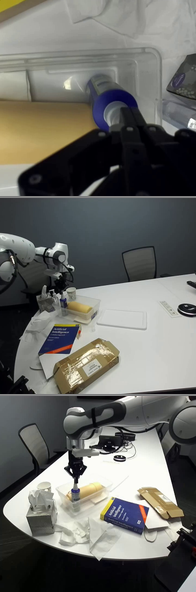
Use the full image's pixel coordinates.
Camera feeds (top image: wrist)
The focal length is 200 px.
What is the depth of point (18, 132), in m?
0.26
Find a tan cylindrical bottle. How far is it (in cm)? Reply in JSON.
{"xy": [25, 133], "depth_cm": 26.1}
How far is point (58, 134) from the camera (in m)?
0.27
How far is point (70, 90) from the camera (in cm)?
34.8
